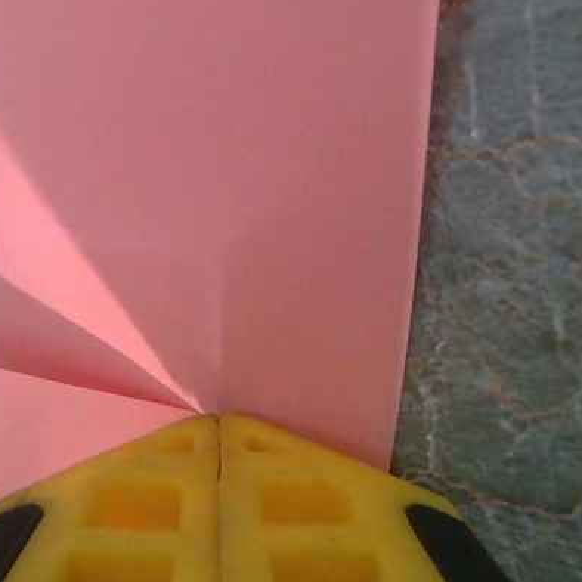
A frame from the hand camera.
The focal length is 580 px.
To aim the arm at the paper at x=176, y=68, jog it 1 centimetre to the left and 6 centimetres up.
